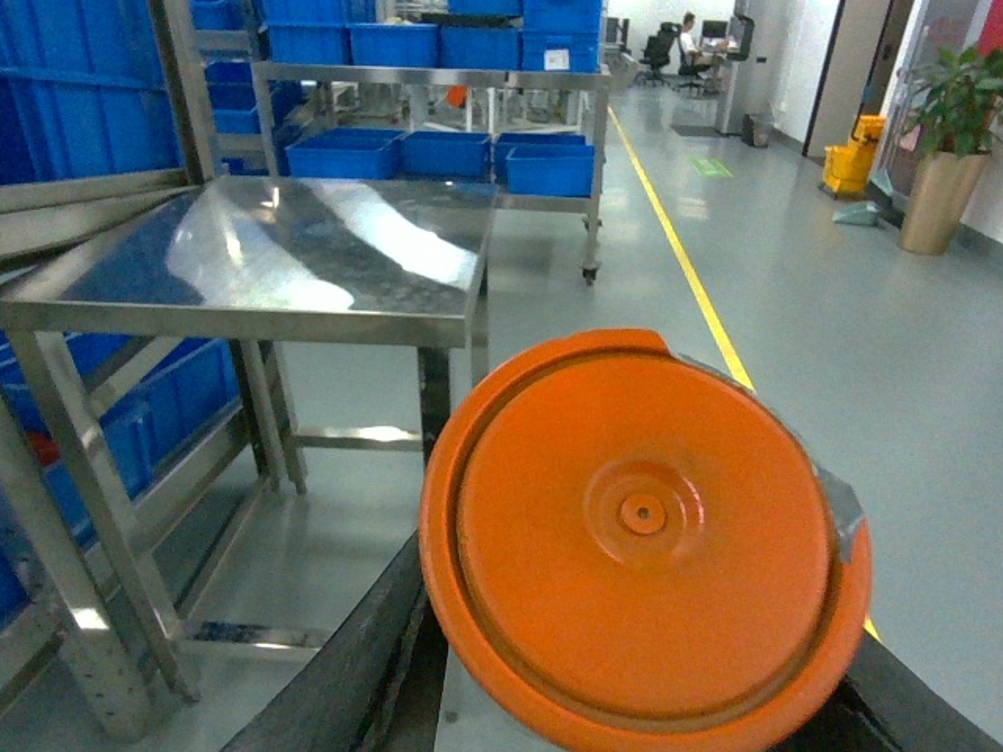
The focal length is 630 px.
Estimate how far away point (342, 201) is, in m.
1.065
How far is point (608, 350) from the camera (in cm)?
6.9
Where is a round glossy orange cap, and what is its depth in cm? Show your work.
Position in the image: (644, 541)
Endpoints: (462, 401), (811, 718)
Span in pixels = sqrt((811 - 462)^2 + (718 - 401)^2) = 471 px
Actual span: about 4.7 cm
Depth = focal length * actual span / span in pixels = 630 * 4.7 / 471 = 6.3 cm
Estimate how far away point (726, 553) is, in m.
0.066
